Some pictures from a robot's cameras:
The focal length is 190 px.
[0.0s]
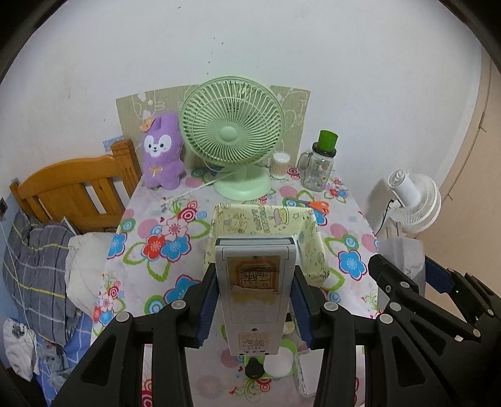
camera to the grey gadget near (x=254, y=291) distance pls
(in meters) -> 0.108 m
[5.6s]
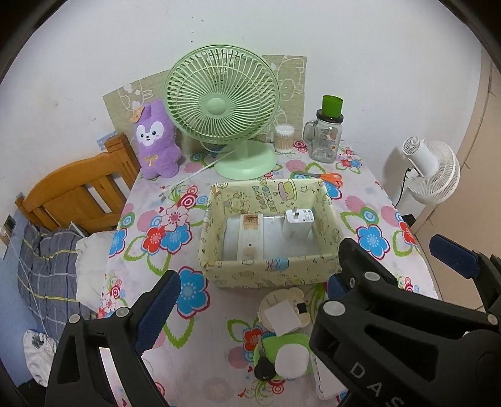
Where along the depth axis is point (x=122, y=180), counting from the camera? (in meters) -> 0.600 m
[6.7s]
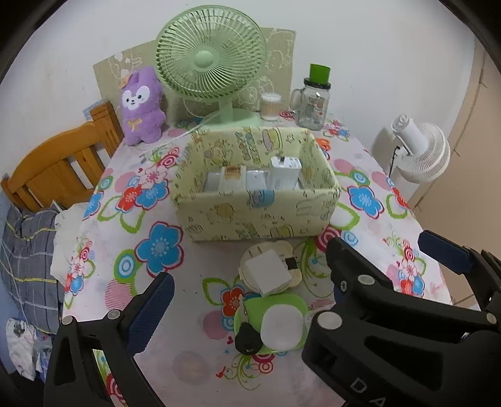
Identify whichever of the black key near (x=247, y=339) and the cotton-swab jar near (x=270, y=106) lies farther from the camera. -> The cotton-swab jar
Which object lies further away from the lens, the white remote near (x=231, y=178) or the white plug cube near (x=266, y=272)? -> The white remote
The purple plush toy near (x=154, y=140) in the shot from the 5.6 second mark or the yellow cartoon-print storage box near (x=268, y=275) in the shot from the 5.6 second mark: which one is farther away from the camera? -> The purple plush toy
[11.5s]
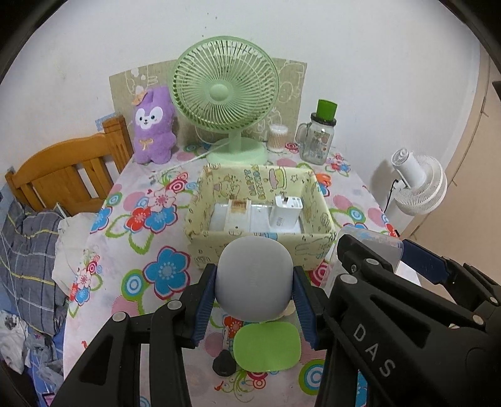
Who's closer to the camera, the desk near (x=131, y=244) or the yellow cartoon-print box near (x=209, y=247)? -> The yellow cartoon-print box
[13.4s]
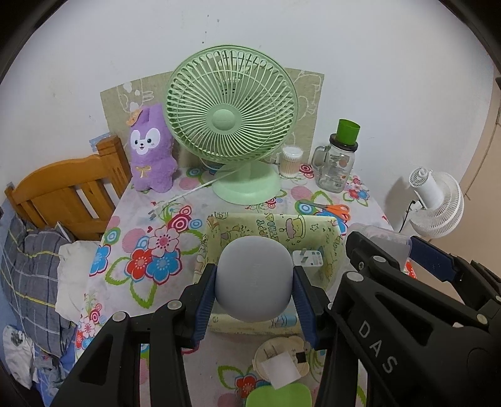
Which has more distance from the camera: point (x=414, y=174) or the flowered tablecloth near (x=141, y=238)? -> Point (x=414, y=174)
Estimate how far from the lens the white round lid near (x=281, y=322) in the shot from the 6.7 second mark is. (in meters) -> 0.189 m
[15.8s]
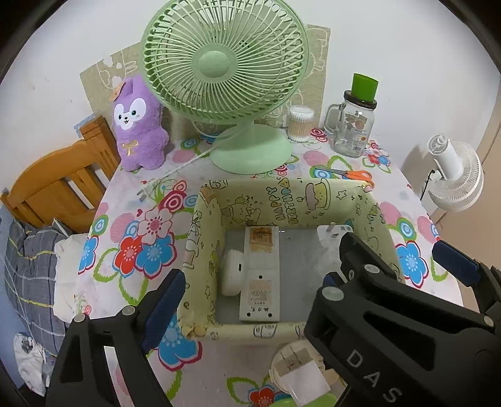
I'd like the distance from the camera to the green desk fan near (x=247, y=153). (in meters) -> 0.360 m
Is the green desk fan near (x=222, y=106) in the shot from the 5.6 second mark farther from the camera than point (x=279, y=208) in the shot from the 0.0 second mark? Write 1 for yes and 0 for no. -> 0
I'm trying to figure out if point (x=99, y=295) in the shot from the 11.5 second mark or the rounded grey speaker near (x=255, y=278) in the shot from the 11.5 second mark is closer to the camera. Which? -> The rounded grey speaker near (x=255, y=278) in the shot from the 11.5 second mark
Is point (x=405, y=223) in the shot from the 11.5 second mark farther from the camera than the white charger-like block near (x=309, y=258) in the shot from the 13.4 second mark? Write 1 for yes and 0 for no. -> 1
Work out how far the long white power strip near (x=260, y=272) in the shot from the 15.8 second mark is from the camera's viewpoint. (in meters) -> 0.215 m
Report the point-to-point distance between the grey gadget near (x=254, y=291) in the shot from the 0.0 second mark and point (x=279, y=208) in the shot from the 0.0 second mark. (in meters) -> 0.285 m
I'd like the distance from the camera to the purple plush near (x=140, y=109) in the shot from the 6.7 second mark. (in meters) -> 0.377 m
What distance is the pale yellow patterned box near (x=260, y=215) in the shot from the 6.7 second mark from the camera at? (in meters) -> 0.223 m
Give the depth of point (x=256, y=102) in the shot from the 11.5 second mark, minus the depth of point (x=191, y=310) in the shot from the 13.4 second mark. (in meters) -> 0.240 m
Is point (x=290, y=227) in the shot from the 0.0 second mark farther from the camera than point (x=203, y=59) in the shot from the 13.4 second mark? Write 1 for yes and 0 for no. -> 1
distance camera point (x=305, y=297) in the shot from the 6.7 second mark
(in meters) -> 0.229 m
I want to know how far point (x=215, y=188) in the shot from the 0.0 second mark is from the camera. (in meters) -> 0.559 m
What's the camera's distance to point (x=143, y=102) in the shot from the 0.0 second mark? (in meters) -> 0.426 m
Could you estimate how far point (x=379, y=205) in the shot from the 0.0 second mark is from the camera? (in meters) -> 0.912 m
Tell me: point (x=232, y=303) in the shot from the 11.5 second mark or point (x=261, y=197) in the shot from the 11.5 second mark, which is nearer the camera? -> Point (x=232, y=303) in the shot from the 11.5 second mark
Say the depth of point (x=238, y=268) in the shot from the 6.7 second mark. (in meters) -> 0.246 m
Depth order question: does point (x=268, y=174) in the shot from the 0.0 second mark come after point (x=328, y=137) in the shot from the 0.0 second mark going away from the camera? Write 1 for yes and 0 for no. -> 1
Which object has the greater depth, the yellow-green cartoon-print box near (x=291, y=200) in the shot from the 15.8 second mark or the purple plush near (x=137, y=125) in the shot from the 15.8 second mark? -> The purple plush
